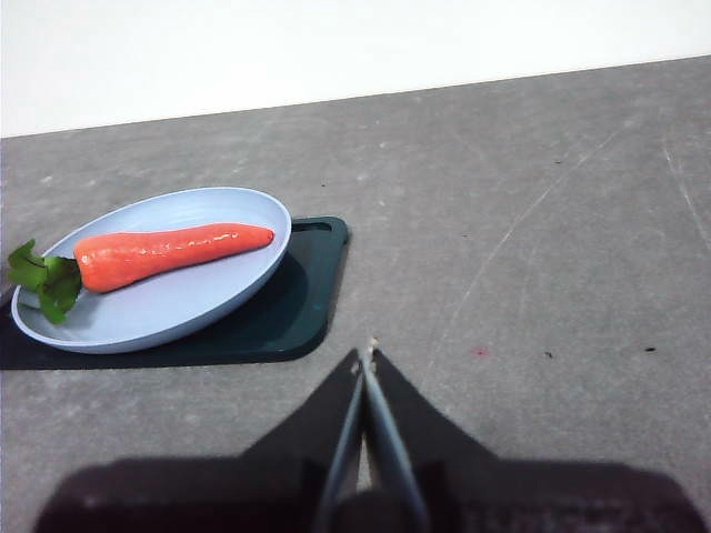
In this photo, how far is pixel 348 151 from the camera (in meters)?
0.549

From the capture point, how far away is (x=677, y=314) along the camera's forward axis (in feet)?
0.928

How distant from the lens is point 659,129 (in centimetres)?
47.8

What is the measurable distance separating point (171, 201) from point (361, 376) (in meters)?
0.374

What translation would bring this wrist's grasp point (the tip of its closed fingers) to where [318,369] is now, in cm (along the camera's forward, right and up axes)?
(16.7, -2.8, -3.1)

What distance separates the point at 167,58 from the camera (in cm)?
70.5

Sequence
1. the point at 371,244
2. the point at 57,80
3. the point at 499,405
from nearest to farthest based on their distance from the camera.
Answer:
1. the point at 499,405
2. the point at 371,244
3. the point at 57,80

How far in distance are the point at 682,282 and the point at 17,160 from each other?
786mm

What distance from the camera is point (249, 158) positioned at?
57.6 centimetres

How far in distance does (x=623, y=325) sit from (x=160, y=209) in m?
0.363

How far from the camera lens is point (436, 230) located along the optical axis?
0.392 meters

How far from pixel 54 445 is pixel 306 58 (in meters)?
0.570

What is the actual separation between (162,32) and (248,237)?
0.465 meters

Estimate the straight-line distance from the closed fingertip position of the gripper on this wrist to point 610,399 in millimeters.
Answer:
174

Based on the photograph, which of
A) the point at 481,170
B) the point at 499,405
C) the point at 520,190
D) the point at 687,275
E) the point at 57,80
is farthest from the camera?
the point at 57,80

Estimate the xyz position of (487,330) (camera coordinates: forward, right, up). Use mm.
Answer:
(296, 72, -39)

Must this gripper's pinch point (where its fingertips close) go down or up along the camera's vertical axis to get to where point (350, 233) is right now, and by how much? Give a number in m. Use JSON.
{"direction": "up", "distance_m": 0.055}

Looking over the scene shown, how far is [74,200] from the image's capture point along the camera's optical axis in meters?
0.543

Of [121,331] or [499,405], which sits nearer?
[499,405]

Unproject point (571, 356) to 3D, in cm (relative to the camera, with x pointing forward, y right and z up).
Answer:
(27.0, 11.1, -4.9)

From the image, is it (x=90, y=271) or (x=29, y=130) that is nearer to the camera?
(x=90, y=271)

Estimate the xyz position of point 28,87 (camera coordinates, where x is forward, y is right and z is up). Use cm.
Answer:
(74.5, -49.9, 26.5)

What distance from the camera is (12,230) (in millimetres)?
502

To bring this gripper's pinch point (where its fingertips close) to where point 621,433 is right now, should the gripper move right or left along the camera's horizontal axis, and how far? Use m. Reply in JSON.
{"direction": "right", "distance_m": 0.116}

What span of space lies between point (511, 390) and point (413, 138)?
36.2 centimetres

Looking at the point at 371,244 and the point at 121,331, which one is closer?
the point at 121,331

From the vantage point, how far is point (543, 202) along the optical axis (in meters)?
0.402
